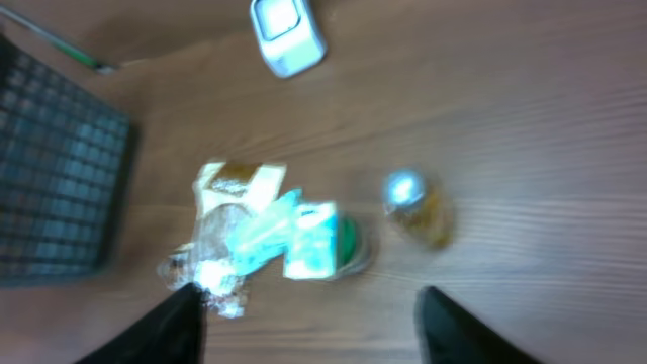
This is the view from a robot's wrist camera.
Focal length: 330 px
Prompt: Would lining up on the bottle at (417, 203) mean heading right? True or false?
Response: True.

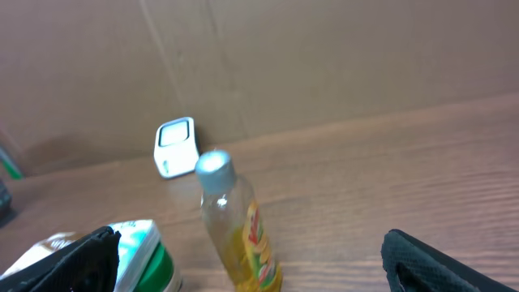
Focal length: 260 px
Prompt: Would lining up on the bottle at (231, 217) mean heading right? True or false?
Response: False.

